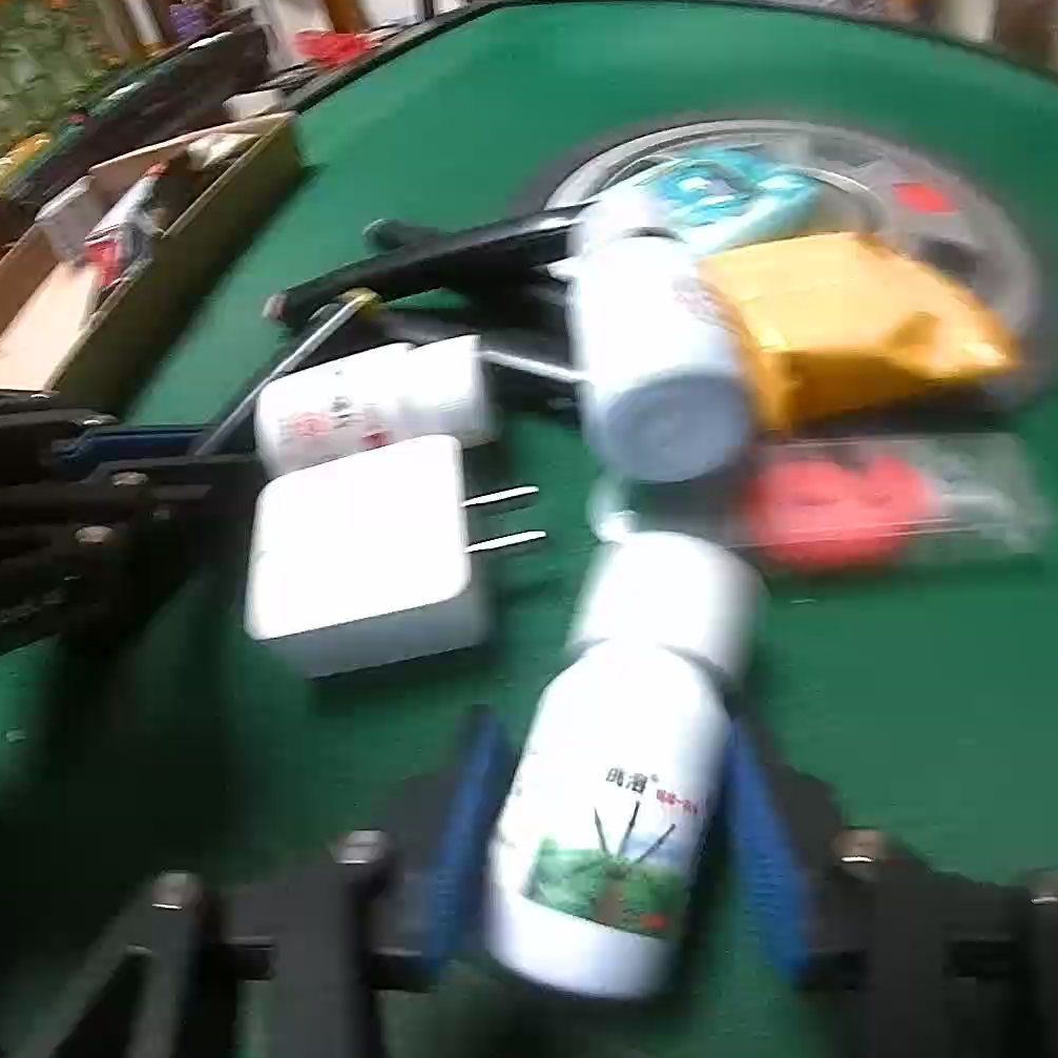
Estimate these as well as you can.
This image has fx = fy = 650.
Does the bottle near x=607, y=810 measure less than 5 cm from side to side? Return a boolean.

True

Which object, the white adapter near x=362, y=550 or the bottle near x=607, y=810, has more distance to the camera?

white adapter

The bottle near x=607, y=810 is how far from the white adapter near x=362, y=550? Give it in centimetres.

7.2

